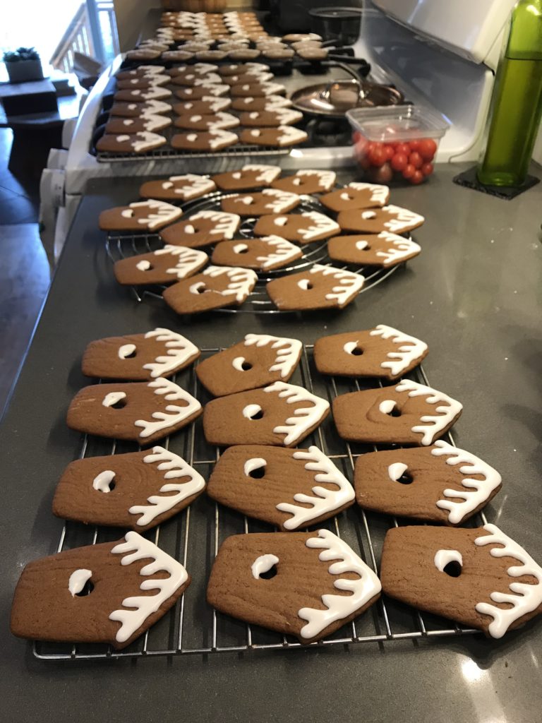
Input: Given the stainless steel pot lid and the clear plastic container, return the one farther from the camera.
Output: stainless steel pot lid
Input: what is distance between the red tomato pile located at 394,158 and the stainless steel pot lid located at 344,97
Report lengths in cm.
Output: 34.9
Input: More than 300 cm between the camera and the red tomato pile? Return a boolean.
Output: False
